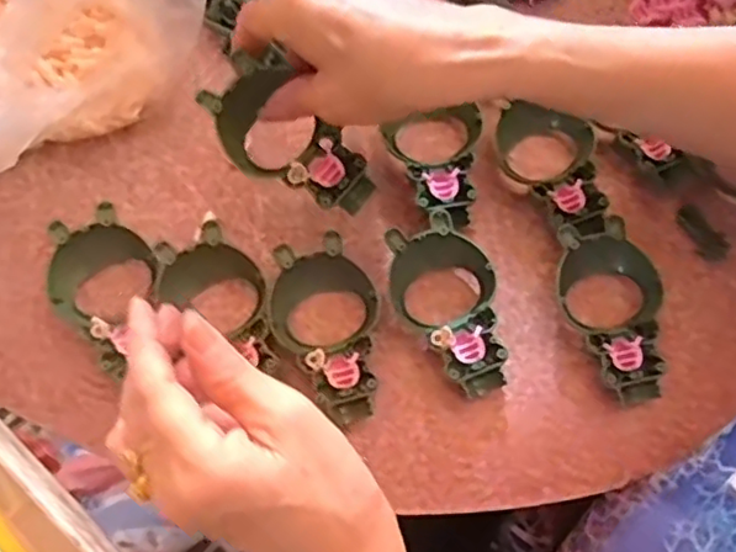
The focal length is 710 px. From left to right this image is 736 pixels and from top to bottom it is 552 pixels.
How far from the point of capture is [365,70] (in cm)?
32.1

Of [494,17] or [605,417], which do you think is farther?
[605,417]

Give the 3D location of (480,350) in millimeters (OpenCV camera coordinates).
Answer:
(63, 42, 395)

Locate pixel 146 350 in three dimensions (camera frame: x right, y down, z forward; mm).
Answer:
(-87, 29, 282)

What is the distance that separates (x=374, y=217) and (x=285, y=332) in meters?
0.091

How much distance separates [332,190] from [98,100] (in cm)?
15.6

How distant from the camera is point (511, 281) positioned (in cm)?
41.9

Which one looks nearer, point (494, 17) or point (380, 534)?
point (380, 534)

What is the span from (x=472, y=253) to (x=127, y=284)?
8.04 inches

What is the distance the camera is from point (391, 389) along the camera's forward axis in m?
0.402

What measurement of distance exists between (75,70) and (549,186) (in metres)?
0.289

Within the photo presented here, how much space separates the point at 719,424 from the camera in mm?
393

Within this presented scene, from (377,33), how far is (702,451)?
247mm

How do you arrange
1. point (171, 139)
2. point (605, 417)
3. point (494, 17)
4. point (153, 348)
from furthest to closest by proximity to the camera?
point (171, 139) → point (605, 417) → point (494, 17) → point (153, 348)

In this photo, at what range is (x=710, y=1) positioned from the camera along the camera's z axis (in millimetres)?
467

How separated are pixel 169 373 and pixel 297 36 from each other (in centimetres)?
16.8

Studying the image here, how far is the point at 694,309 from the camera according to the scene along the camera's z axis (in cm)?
41.1

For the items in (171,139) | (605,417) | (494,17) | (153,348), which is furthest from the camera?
(171,139)

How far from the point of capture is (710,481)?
301 mm

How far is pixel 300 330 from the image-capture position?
0.413 meters

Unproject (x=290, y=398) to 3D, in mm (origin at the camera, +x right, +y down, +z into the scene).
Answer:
(-31, 50, 289)

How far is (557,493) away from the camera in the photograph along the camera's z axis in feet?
1.252

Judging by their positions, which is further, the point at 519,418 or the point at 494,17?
the point at 519,418
